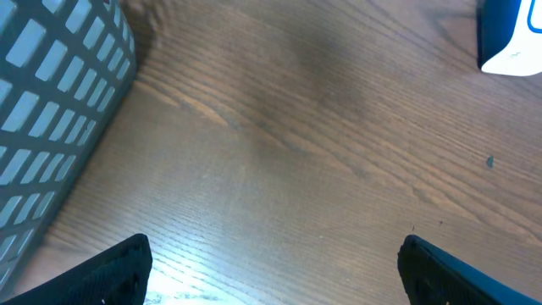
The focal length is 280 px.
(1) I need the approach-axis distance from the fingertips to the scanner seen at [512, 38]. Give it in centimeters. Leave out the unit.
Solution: 27.9
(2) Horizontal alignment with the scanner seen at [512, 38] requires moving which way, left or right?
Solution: right
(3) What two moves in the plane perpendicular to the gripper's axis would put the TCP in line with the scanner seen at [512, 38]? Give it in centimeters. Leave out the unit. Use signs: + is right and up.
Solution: [28.3, 5.2]
